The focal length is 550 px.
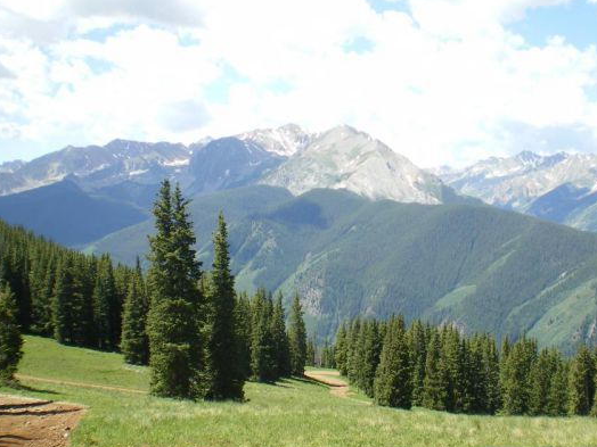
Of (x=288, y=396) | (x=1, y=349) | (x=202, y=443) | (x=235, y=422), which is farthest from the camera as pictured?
(x=288, y=396)

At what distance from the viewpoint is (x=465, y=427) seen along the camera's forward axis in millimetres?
24046

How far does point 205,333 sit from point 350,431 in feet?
79.2

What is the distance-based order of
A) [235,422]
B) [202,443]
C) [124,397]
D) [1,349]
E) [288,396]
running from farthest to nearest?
[288,396]
[1,349]
[124,397]
[235,422]
[202,443]

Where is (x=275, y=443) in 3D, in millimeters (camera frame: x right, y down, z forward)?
(-890, 8602, 21256)

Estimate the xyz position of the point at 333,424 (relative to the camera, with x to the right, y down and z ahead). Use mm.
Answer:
(1633, 9444, 25212)

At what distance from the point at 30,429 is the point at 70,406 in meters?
7.93

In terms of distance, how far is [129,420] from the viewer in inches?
1012

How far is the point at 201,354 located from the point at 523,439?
27.8 metres

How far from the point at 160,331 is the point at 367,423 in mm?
20656

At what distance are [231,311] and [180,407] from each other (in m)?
17.5

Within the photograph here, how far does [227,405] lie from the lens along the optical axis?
33.0m

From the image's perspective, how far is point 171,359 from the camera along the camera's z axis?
135 ft

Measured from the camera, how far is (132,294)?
80776 mm

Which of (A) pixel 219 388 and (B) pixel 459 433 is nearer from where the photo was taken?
(B) pixel 459 433

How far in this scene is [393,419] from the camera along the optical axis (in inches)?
1081

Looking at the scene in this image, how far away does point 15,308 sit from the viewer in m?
53.0

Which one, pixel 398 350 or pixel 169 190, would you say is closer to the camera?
pixel 169 190

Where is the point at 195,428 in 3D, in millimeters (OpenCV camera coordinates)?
(-4454, 9000, 24220)

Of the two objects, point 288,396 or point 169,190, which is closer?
point 169,190

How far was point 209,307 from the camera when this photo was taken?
46.2m

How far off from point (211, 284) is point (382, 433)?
27.0 metres

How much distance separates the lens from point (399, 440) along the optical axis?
70.3ft
